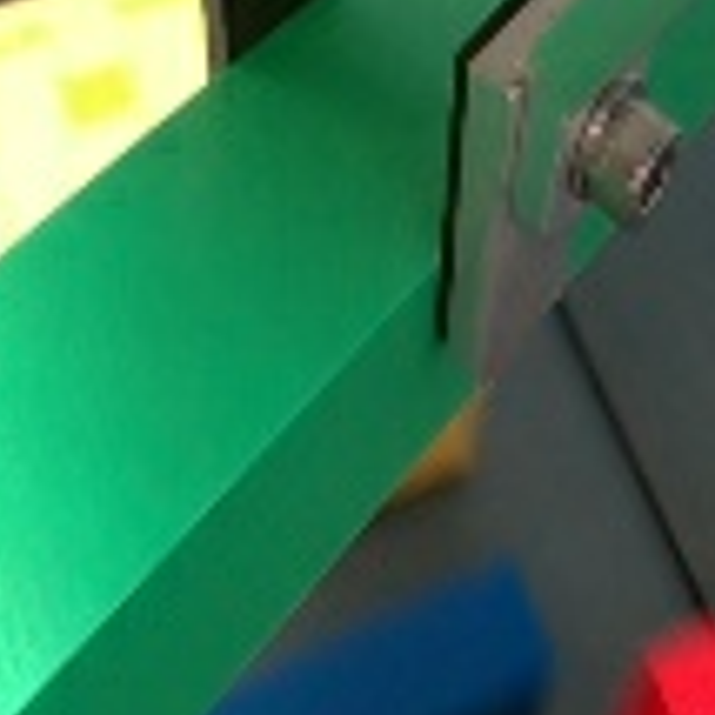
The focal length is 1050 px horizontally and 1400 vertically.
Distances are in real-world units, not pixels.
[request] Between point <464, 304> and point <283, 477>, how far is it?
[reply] Roughly 31 mm.
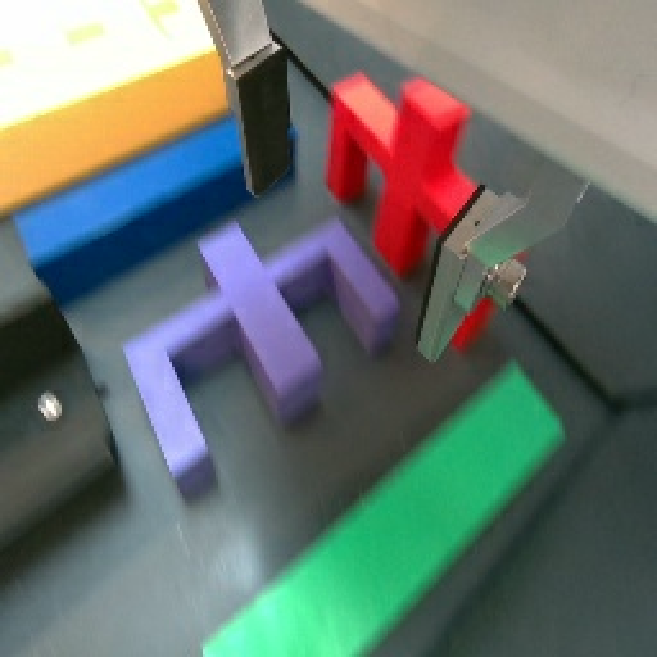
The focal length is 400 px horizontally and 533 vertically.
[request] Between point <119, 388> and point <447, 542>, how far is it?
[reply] Roughly 202 mm.
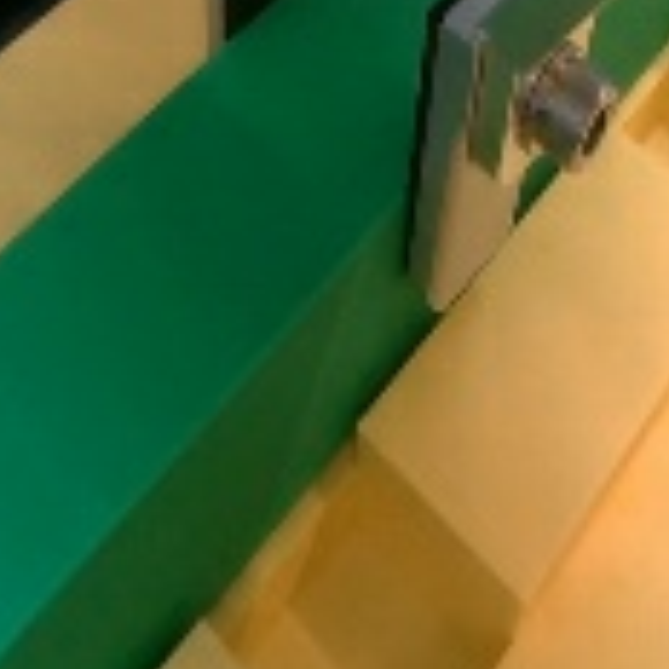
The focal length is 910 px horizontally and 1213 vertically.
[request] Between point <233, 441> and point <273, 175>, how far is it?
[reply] Roughly 31 mm.
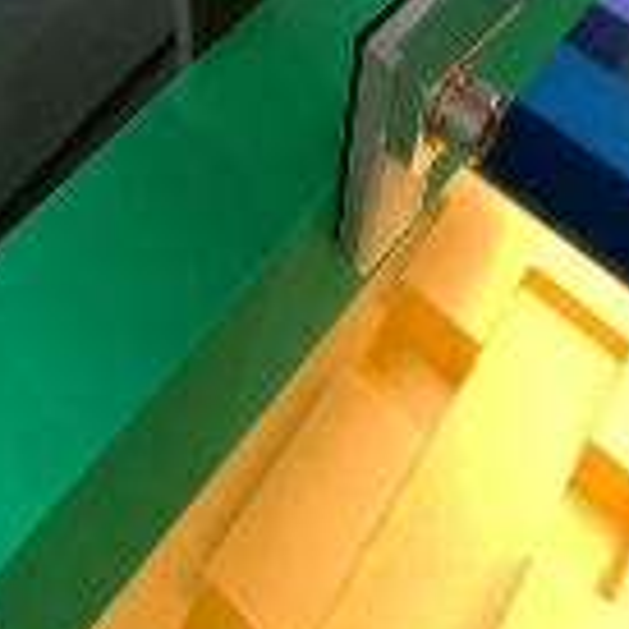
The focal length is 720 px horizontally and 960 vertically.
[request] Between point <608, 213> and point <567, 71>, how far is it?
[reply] Roughly 51 mm.
